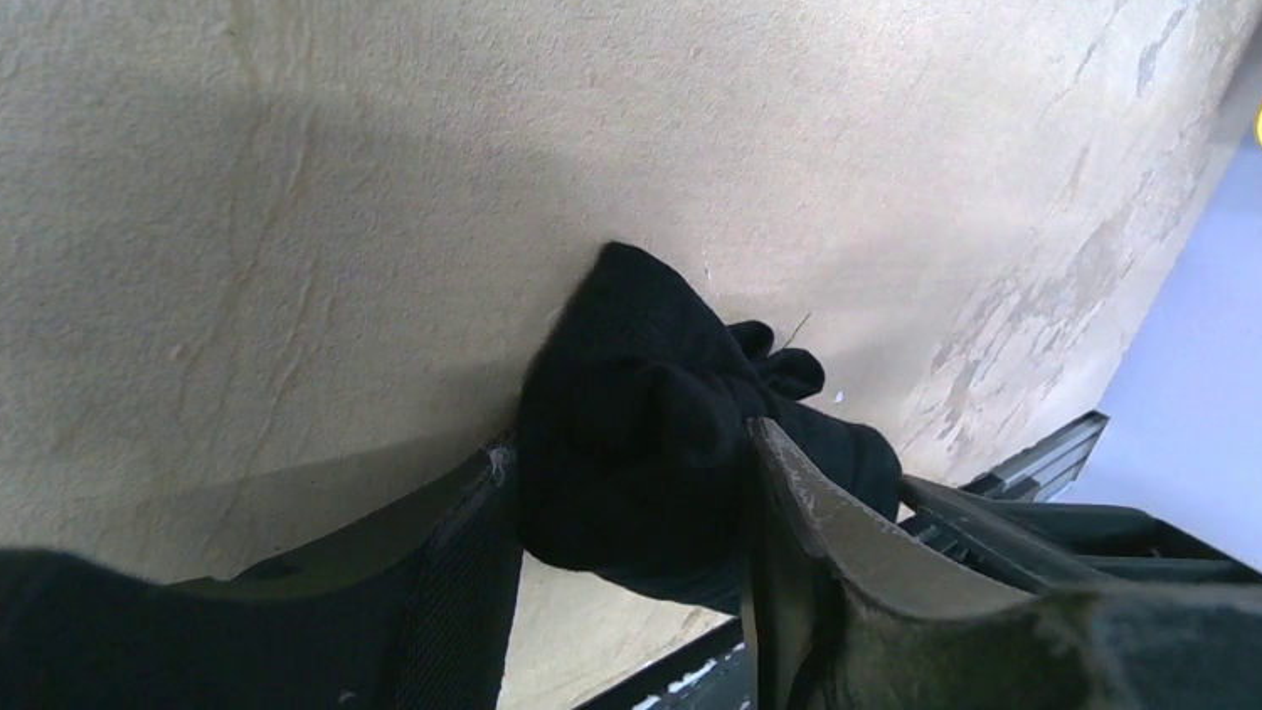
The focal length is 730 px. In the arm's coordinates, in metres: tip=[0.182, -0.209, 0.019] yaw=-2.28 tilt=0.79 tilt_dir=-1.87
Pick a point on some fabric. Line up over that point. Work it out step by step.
Fabric: pixel (652, 377)
Where the gripper would land: (647, 435)
Error right in the picture ≈ 0.000 m
Error up in the picture ≈ 0.016 m
Picture right, in the arm's axes = (cos(yaw), sin(yaw)) = (cos(-2.28), sin(-2.28)) = (-0.651, -0.759)
Picture up, in the arm's axes = (-sin(yaw), cos(yaw)) = (0.759, -0.651)
Move = error right * picture right + error up * picture up = 0.000 * (-0.651, -0.759) + 0.016 * (0.759, -0.651) = (0.012, -0.010) m
Goal = tip + move = (0.182, -0.209) + (0.012, -0.010) = (0.194, -0.219) m
Distance to move = sqrt(0.012^2 + (-0.010)^2) = 0.016 m
Lined up already (within 0.02 m)? 0.016 < 0.02, so yes
